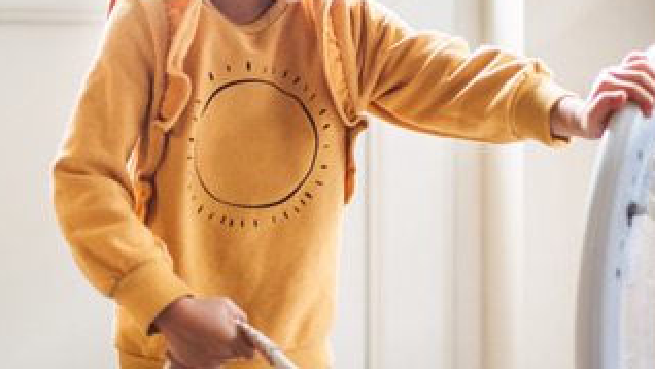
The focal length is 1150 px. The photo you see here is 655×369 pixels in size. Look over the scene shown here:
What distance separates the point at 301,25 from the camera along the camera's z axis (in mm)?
1191

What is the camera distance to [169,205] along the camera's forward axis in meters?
1.12

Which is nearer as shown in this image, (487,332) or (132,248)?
(132,248)

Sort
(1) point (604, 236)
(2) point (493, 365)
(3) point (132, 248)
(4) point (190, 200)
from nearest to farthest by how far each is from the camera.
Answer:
1. (1) point (604, 236)
2. (3) point (132, 248)
3. (4) point (190, 200)
4. (2) point (493, 365)

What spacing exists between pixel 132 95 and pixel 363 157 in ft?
2.48

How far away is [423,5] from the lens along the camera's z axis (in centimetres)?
177

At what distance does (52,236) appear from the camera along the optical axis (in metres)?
1.73

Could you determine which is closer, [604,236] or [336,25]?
[604,236]

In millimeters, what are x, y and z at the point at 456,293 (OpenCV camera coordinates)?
(204, 172, 1816)

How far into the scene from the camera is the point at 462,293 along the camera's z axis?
5.96 ft

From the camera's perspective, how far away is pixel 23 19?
1.72 m

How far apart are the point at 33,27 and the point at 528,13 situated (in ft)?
2.37

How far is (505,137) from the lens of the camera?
42.3 inches

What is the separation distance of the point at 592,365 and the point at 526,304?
0.87m

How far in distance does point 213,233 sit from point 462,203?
752 millimetres

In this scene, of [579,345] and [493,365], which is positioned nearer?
[579,345]

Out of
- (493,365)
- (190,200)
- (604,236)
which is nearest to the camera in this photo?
(604,236)

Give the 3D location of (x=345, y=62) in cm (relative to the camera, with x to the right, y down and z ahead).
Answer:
(2, -13, 118)

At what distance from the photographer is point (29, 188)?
5.68 ft

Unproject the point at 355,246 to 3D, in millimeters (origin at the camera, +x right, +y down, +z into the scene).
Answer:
(44, 95, 1793)

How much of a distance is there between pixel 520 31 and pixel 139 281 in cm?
86

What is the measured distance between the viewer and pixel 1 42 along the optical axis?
67.8 inches

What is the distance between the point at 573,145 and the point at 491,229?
0.24m
